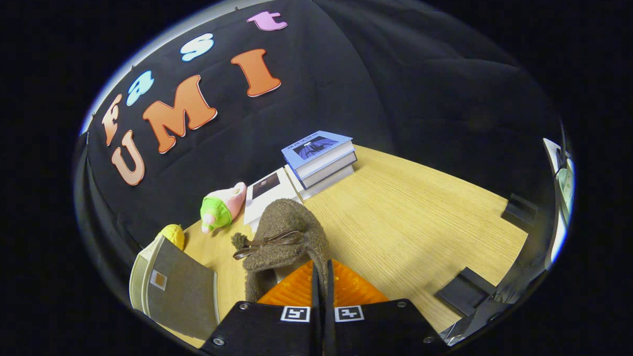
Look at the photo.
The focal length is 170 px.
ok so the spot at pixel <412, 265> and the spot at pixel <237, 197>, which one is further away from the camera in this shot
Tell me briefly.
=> The spot at pixel <237, 197> is farther.
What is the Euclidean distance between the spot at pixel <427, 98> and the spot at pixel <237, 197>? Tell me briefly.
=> Approximately 87.6 cm.
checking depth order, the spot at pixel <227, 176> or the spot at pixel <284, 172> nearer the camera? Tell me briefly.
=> Should be the spot at pixel <284, 172>.
